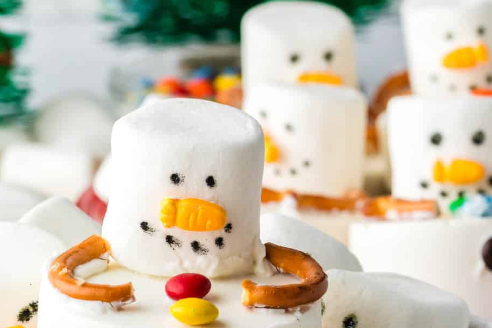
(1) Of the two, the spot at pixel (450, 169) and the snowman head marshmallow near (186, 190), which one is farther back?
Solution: The spot at pixel (450, 169)
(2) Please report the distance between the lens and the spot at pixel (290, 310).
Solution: About 288 mm
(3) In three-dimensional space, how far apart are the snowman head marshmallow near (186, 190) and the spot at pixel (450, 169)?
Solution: About 153 mm
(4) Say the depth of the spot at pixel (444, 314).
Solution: About 316 mm
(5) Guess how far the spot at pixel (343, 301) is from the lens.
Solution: About 316 mm
